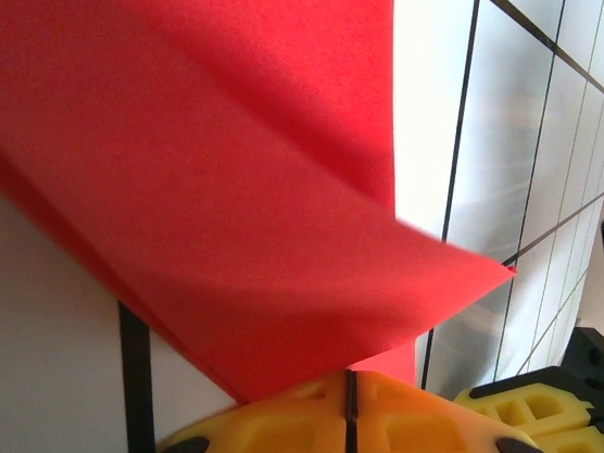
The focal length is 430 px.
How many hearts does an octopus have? Three hearts
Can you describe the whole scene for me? A wrist camera looks down at a red sheet with a folded-over flap that fills much of the view. It lies on a white tiled surface with dark lines, brightly lit on the right. Yellow gripper fingers come in from the bottom edge, with more yellow and black parts at the lower right.
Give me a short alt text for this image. Gripper over a folded red sheet on white tiles
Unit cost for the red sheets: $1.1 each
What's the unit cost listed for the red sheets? The red sheets are listed at $1.1 each.
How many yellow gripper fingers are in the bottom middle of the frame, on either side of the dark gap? There are two, side by side.
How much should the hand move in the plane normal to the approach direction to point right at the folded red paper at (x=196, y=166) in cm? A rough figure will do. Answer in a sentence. For the TCP to aim directly at the folded red paper at (x=196, y=166), the required in-plane correction is 2 cm to the left and 5 cm up.
